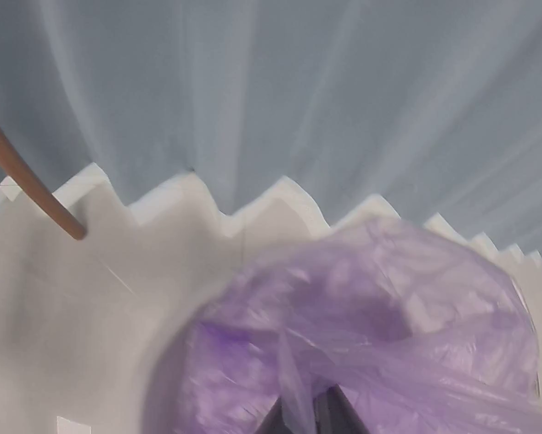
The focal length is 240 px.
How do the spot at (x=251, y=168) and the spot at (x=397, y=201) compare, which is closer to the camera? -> The spot at (x=251, y=168)
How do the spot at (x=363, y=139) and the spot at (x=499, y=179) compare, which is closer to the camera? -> The spot at (x=363, y=139)
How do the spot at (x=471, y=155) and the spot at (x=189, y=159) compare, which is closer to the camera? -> The spot at (x=471, y=155)
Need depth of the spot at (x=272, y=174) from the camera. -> About 41.6 centimeters
